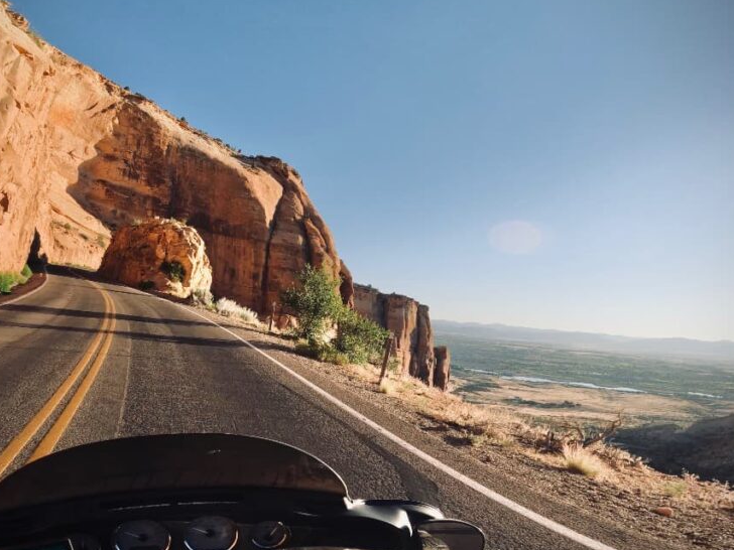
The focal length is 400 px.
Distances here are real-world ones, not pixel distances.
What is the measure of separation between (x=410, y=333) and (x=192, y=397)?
207ft

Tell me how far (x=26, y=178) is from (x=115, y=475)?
2638 cm

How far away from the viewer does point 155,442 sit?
1380 millimetres

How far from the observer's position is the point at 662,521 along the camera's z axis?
404 cm

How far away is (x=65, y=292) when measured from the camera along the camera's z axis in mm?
18165

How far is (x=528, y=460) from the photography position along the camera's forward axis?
534 centimetres

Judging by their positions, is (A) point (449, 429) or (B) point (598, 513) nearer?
(B) point (598, 513)

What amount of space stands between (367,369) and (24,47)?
22702mm

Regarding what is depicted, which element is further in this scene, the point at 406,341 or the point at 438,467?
the point at 406,341

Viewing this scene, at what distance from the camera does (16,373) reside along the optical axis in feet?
18.0

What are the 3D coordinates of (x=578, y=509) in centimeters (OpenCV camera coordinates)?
(198, 222, 396)

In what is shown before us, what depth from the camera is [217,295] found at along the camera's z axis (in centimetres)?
4148

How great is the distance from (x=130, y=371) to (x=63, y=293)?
15.3 m

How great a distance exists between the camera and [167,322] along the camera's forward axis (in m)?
13.7

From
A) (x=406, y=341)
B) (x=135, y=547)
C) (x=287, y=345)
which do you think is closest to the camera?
(x=135, y=547)

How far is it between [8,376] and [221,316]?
16.1m

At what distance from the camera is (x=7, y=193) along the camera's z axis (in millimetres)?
17612

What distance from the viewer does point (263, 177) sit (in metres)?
48.6

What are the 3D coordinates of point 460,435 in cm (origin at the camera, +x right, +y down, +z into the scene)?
(134, 236, 599)

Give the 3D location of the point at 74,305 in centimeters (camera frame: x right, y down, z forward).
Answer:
(-1119, 117, 1432)

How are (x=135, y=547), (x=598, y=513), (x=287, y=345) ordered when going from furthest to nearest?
(x=287, y=345)
(x=598, y=513)
(x=135, y=547)

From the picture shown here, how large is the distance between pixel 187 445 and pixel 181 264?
33.3 m

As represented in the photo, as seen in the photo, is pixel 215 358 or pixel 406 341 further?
pixel 406 341
